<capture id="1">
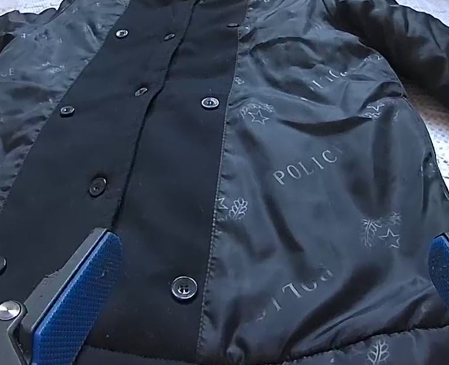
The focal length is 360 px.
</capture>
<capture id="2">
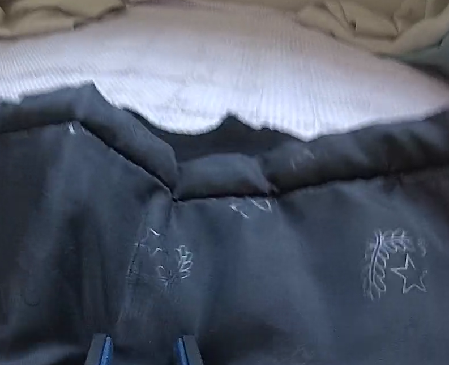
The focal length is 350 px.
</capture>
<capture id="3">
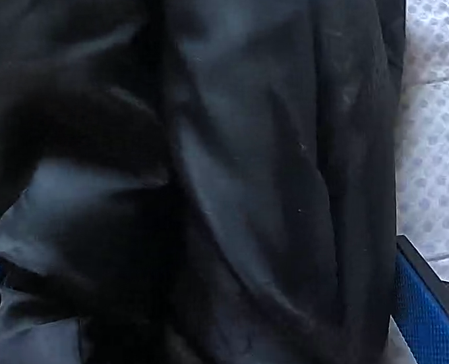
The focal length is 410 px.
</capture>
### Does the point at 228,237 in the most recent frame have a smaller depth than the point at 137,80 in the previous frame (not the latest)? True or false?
true

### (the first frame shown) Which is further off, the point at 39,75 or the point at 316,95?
the point at 39,75

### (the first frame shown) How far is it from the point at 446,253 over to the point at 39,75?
0.41 m

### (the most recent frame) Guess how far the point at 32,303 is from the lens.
0.08 m

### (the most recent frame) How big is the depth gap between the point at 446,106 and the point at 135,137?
0.06 m

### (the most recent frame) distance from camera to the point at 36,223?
0.08 m

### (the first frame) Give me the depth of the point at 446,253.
0.10 m

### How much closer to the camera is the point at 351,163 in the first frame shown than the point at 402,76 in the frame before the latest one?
0.26 m

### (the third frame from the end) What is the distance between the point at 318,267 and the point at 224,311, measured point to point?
0.06 m

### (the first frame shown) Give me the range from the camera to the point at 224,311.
0.19 m

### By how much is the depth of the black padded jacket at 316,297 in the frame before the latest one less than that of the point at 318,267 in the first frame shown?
0.08 m

